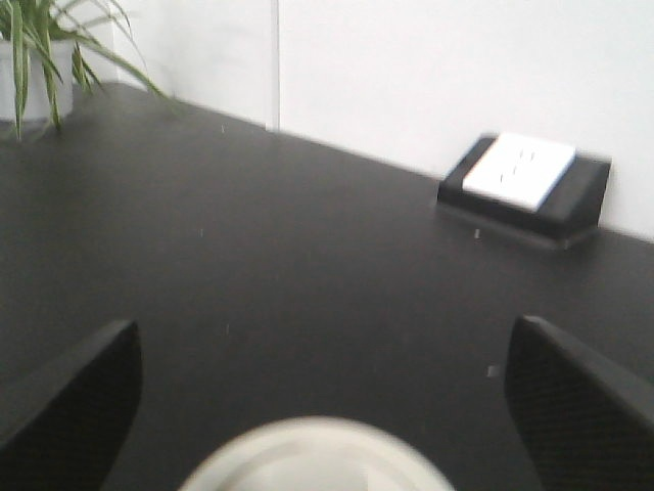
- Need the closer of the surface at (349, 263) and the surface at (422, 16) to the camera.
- The surface at (349, 263)
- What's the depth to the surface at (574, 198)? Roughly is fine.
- Approximately 50 cm
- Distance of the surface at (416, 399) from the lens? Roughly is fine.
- Approximately 29 cm
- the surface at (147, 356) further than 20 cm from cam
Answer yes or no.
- Yes
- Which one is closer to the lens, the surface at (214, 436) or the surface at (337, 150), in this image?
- The surface at (214, 436)
